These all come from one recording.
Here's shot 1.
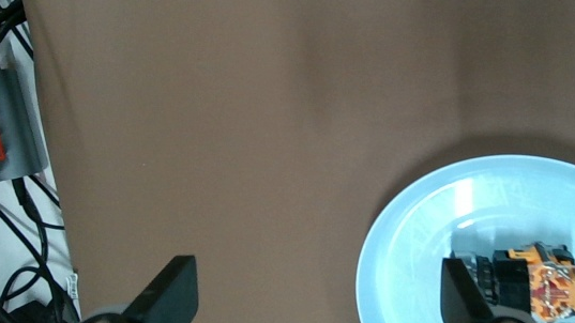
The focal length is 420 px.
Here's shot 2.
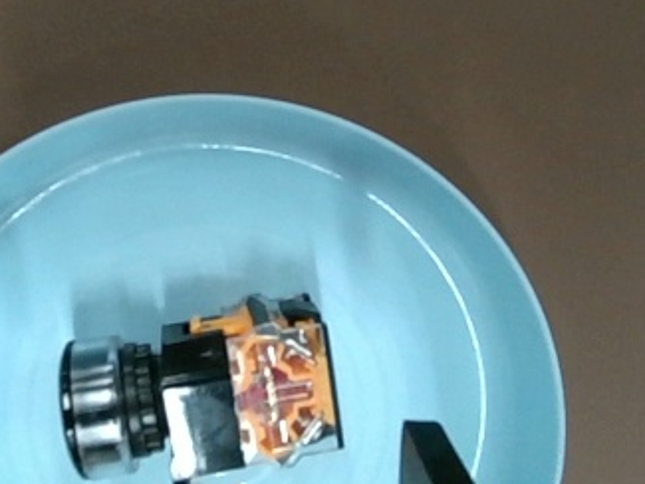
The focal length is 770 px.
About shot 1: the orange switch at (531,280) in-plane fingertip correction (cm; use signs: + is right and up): +11, -3
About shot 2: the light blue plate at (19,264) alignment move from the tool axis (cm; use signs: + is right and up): -4, +3
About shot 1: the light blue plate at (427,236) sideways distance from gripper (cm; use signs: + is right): +6
